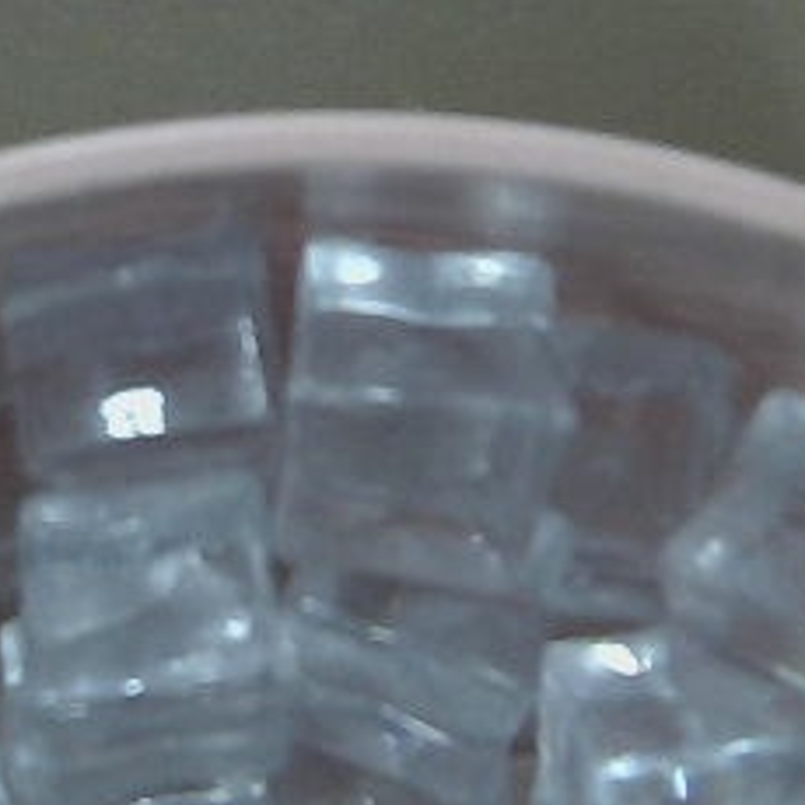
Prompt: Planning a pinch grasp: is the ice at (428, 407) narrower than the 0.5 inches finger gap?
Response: No.

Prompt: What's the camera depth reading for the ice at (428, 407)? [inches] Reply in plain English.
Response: Approximately 5.3 inches.

